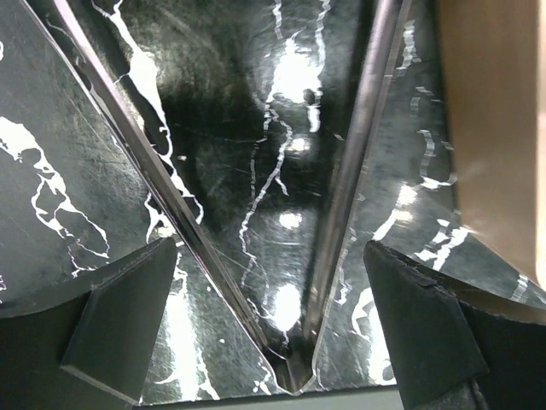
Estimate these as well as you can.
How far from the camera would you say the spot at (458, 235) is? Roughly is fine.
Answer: 7in
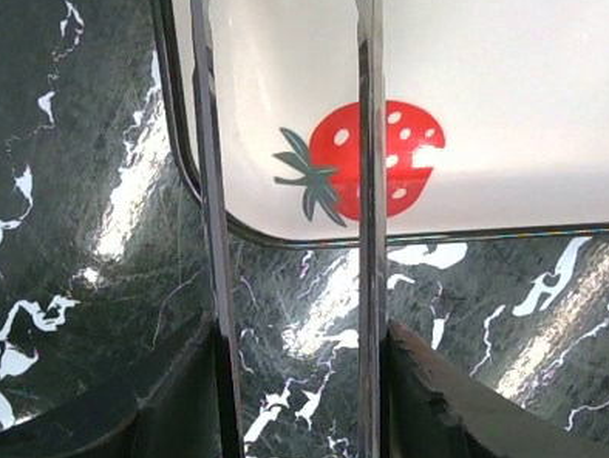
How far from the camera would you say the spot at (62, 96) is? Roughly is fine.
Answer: 9in
